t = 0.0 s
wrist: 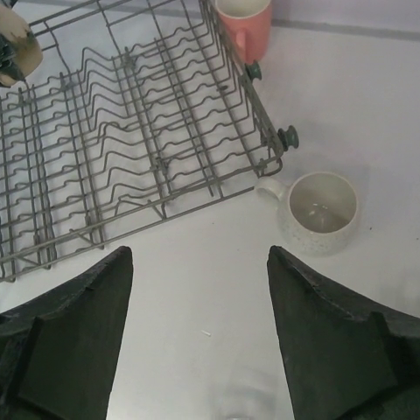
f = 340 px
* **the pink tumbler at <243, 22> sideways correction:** Right: 6.0 centimetres
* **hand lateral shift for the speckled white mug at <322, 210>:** Right: 16.0 centimetres
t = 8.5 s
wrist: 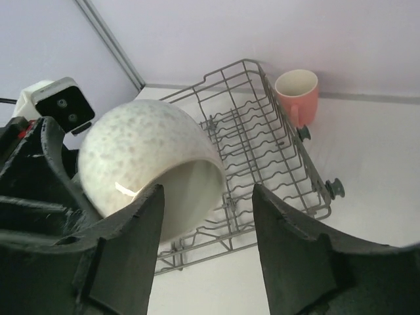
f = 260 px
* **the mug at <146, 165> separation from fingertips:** 3.8 centimetres
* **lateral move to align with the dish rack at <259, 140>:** Right: 11.1 centimetres
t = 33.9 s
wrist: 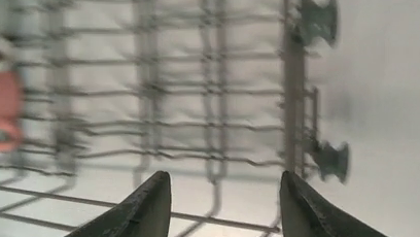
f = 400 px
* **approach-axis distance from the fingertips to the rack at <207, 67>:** 18.3 centimetres
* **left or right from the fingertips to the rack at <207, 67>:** Left
